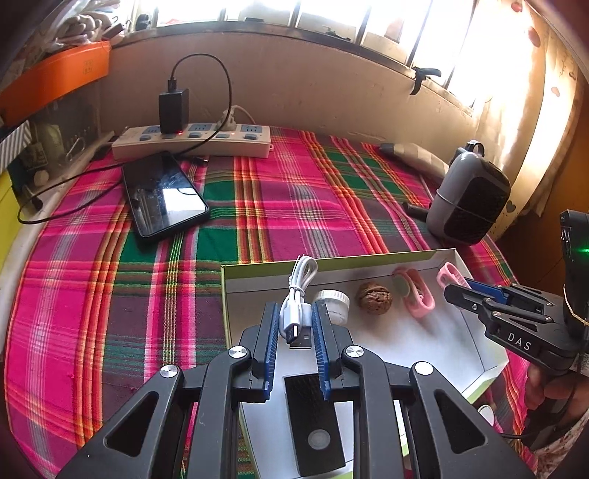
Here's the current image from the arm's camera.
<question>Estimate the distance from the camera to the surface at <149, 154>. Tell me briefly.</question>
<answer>Depth: 259 mm.</answer>
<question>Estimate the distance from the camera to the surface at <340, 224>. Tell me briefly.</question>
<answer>Depth: 246 mm.</answer>
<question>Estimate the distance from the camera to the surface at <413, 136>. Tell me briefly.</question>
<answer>Depth: 485 mm.</answer>
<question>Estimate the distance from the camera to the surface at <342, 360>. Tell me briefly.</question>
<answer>Depth: 76 mm.</answer>
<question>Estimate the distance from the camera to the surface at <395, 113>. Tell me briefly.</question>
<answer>Depth: 434 mm.</answer>
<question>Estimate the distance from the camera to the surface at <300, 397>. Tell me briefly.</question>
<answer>Depth: 108 mm.</answer>
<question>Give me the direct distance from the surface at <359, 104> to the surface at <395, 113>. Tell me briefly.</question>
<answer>~101 mm</answer>
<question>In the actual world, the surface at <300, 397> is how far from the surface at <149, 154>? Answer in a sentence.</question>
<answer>I'd say 345 mm.</answer>
